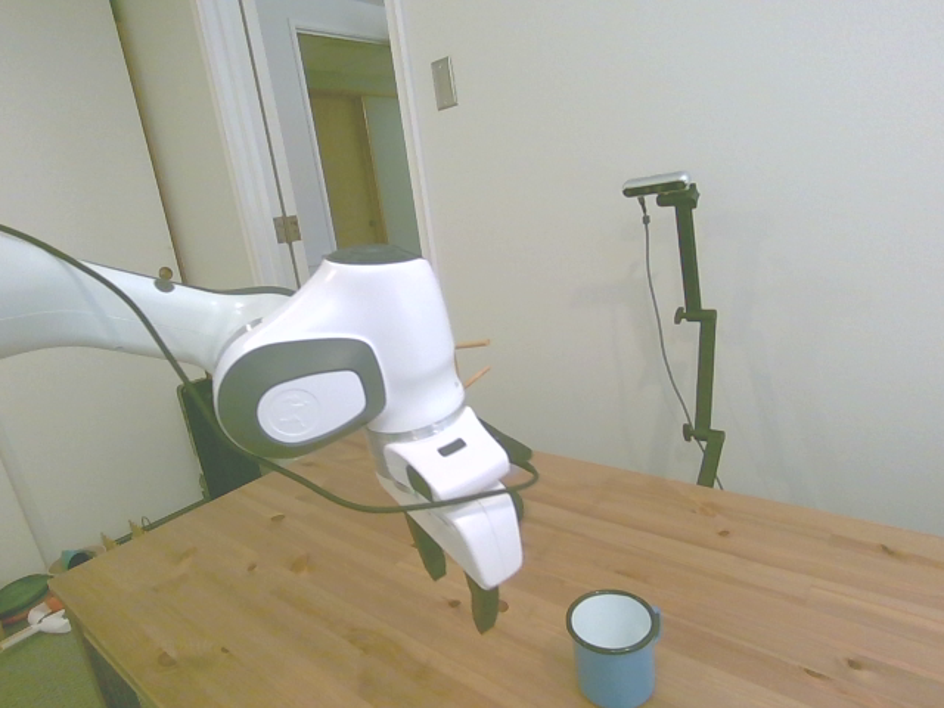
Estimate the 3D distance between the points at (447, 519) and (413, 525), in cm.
12.2
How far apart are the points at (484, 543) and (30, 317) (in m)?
0.336
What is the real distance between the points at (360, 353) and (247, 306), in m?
0.132
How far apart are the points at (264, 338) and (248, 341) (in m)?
0.013
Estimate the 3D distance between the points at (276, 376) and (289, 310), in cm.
5.3
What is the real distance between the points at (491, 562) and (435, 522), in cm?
7.0
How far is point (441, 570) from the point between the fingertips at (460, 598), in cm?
4.0
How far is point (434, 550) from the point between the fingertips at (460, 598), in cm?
5.1
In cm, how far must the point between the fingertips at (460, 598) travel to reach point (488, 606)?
6.0
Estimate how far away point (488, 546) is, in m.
0.432
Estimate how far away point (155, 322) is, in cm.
44.6
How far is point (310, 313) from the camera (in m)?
0.397
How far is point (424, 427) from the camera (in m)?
0.443
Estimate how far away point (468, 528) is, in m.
0.423
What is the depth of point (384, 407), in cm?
42.0
